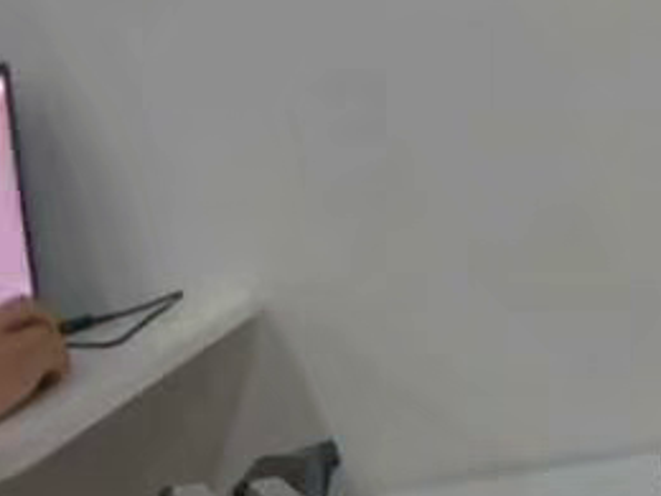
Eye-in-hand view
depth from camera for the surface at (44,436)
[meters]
Depth: 0.501 m.
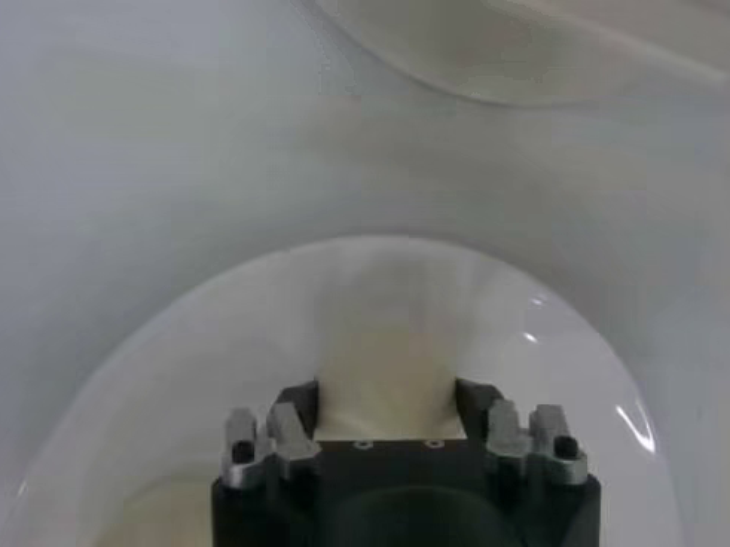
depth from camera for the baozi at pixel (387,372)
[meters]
Depth: 0.242 m.
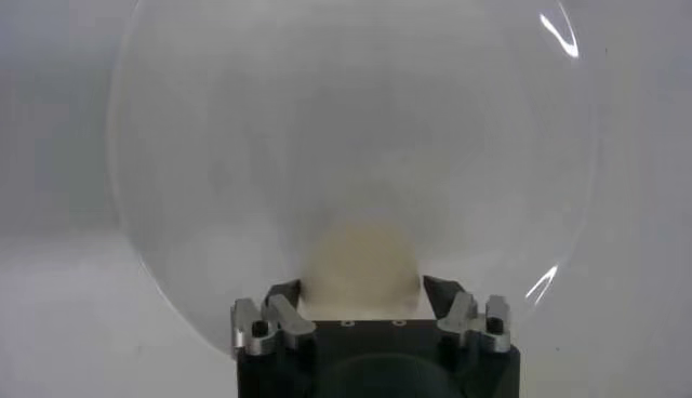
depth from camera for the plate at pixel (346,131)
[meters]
Depth: 0.231 m.
